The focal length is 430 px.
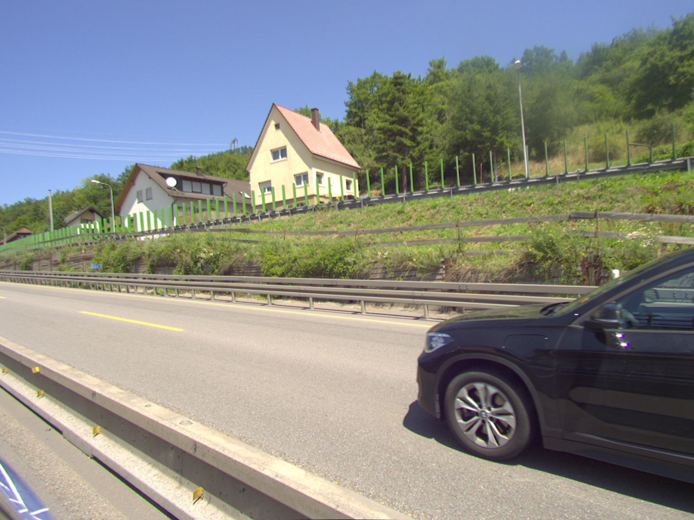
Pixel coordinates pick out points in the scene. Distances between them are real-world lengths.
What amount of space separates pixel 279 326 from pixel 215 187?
44.9m

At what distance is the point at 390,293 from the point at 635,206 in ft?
23.6

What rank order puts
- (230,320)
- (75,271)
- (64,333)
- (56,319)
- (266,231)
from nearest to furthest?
(64,333) → (230,320) → (56,319) → (266,231) → (75,271)

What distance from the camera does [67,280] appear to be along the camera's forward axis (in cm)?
2642

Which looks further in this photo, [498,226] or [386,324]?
[498,226]

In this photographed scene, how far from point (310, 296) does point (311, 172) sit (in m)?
26.1

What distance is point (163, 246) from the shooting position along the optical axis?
2423 cm

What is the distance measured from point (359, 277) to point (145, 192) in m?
43.2

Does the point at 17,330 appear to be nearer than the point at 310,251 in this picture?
Yes

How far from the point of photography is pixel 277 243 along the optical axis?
1705 cm

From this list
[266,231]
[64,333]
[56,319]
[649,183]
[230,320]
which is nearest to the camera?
[64,333]

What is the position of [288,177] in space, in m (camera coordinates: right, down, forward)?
(-5.23, -7.18, 38.75)

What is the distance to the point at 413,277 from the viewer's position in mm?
12964

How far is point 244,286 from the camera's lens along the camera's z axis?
1802cm

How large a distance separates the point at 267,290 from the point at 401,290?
436cm

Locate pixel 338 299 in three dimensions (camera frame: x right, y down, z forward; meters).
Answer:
(-0.24, 1.06, 12.04)

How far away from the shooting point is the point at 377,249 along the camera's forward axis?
550 inches

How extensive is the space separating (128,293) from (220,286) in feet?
27.0

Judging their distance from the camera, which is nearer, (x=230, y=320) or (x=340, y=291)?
(x=230, y=320)

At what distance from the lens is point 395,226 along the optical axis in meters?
16.9

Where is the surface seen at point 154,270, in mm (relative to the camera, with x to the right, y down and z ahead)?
(-10033, 525, 22513)

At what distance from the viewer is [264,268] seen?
1656 centimetres

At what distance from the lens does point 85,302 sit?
56.2 ft
